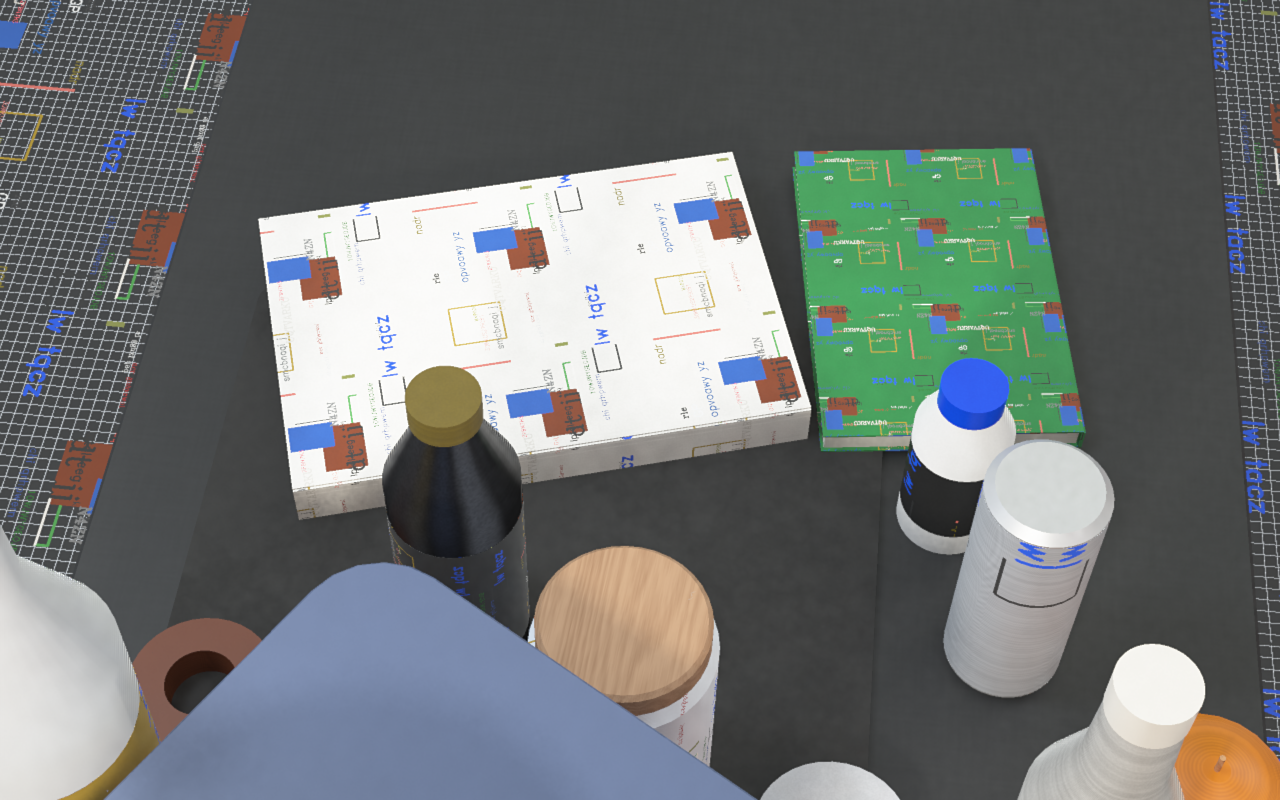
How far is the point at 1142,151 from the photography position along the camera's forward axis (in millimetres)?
1143

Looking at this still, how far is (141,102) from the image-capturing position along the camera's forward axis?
2381 mm

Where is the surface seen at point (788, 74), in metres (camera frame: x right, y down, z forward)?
(0.083, -0.182, 1.174)

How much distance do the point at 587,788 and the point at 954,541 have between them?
312 millimetres

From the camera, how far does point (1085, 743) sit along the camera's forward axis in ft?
2.380

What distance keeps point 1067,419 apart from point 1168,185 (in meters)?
0.185

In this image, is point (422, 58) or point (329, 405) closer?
point (329, 405)

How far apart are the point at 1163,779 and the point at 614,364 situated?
15.18 inches

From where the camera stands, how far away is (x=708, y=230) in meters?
1.068

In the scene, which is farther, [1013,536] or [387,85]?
[387,85]

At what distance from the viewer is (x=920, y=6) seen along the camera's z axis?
1.207 meters

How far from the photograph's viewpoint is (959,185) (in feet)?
3.623

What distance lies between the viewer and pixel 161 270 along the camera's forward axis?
88.01 inches

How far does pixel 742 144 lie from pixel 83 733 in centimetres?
54.9

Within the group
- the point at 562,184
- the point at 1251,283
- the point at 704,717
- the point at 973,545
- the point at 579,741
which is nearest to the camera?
the point at 579,741

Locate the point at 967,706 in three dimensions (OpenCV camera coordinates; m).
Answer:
(0.147, 0.138, 0.941)

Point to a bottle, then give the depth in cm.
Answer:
(953,454), 92.9 cm

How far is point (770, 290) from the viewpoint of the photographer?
104.6 cm
